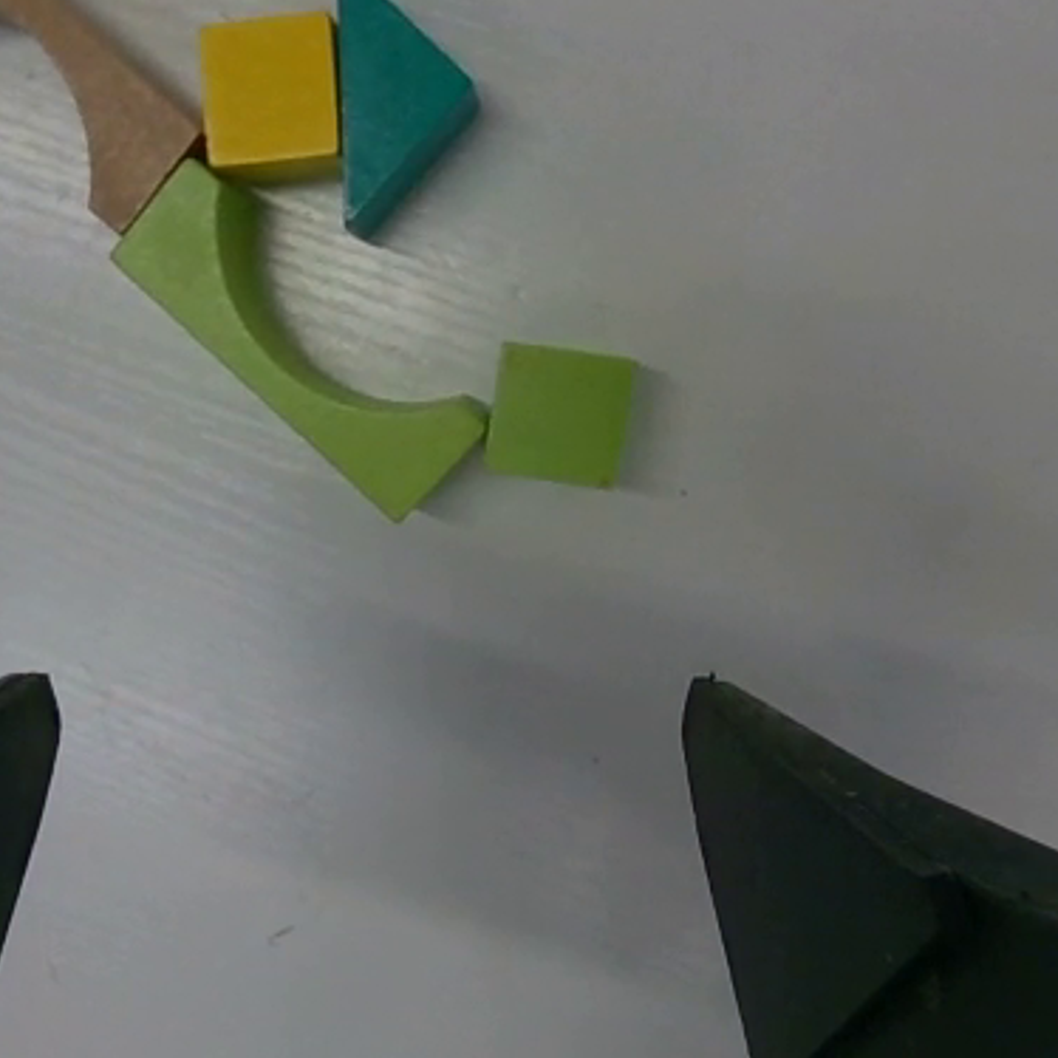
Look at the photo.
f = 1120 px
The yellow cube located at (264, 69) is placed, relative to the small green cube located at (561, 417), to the left in this shot.
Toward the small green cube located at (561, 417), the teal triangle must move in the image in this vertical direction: down.
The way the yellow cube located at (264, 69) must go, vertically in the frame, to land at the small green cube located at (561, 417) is down.
